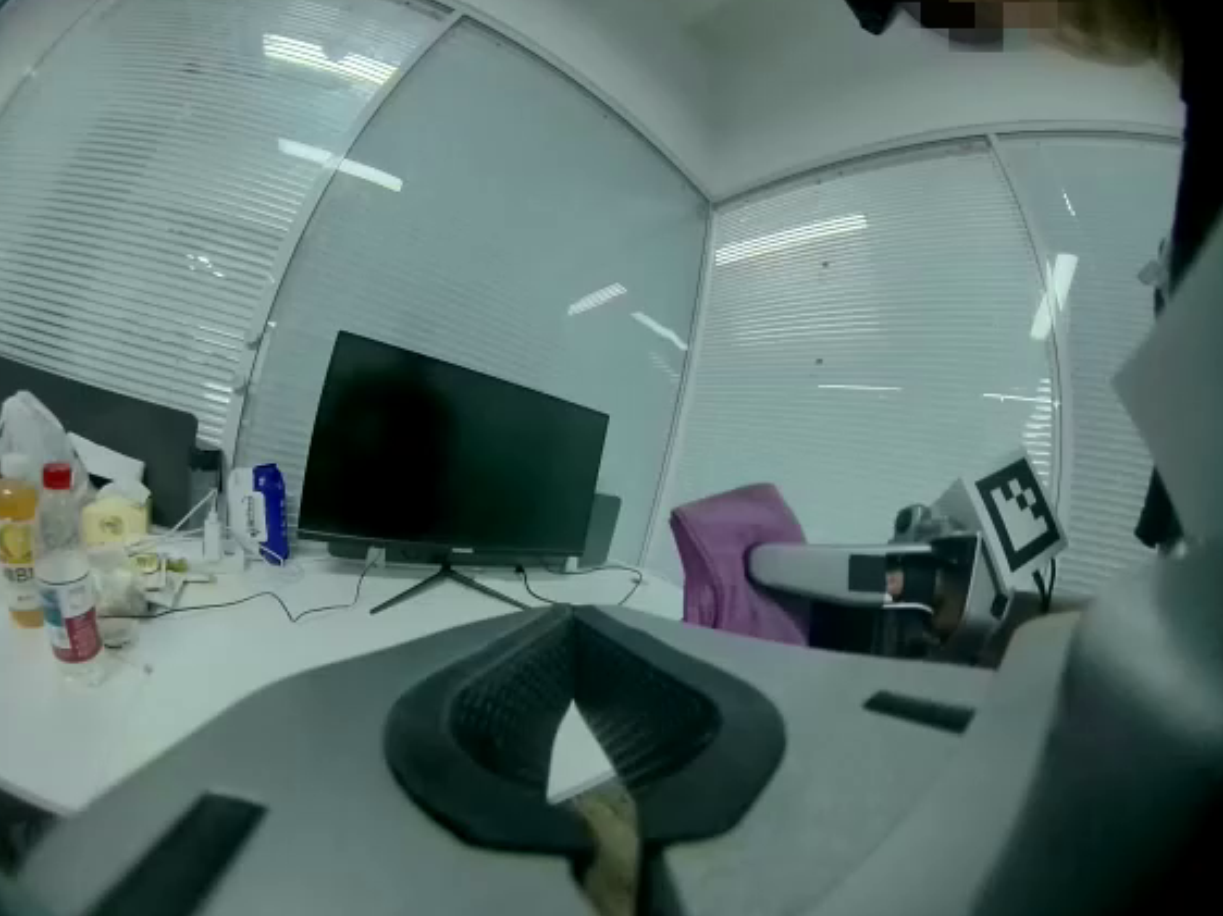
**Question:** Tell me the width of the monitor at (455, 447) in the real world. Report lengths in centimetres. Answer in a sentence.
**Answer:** The monitor at (455, 447) is roughly 38.5 centimeters across.

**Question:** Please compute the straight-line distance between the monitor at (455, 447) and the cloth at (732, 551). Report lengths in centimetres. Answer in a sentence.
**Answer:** As the crow flies, the monitor at (455, 447) to the cloth at (732, 551) is 54.5 centimeters.

